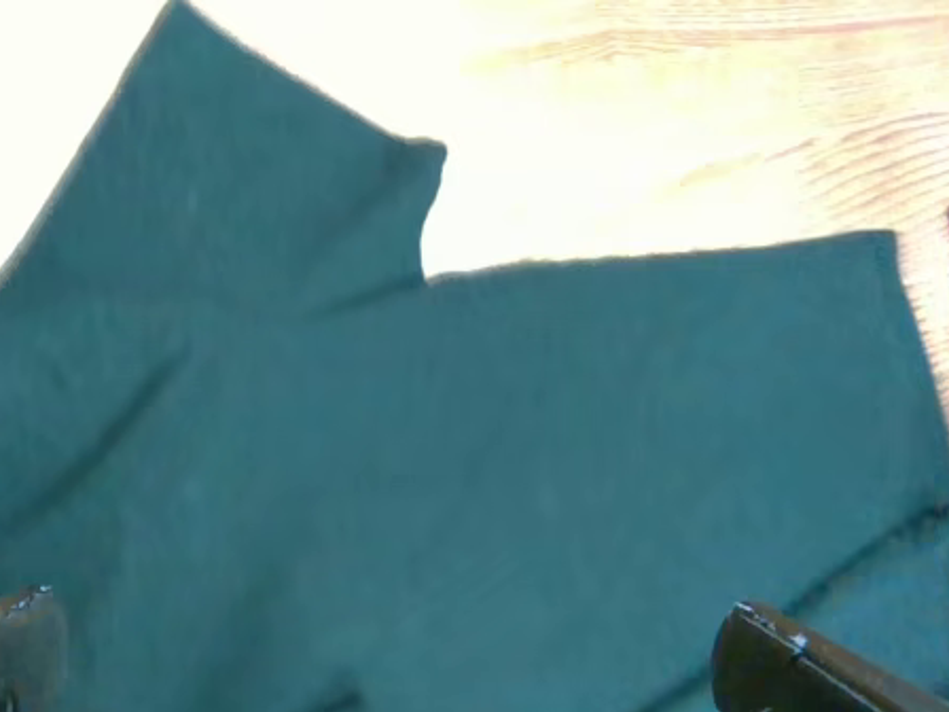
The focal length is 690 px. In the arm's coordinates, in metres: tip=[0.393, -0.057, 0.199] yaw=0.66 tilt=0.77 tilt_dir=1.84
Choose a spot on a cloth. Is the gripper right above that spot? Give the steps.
Cloth: pixel (399, 507)
Where the gripper would land: (218, 579)
Gap right in the image ≈ 0.080 m
Gap up in the image ≈ 0.031 m
Image right, in the arm's axes = (cos(yaw), sin(yaw)) = (cos(0.66), sin(0.66)) = (0.790, 0.613)
Image up, in the arm's axes = (-sin(yaw), cos(yaw)) = (-0.613, 0.790)
Move = gap right · image right + gap up · image up = 0.080 · (0.790, 0.613) + 0.031 · (-0.613, 0.790) = (0.044, 0.074) m
Goal = tip + move = (0.393, -0.057) + (0.044, 0.074) = (0.437, 0.017) m
Distance to move = √(0.044² + 0.074²) = 0.086 m
Lined up (within 0.02 m)? 0.086 ≥ 0.02, so no
